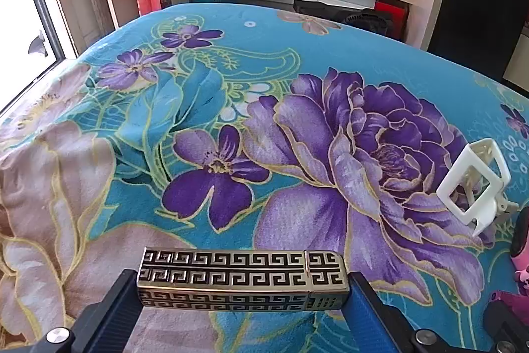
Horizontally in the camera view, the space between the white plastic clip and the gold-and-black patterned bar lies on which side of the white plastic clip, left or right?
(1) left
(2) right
1
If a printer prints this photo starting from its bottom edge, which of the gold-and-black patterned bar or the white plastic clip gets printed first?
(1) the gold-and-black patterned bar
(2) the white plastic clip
1
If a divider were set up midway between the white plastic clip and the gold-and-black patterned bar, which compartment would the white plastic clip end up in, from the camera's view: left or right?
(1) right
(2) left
1
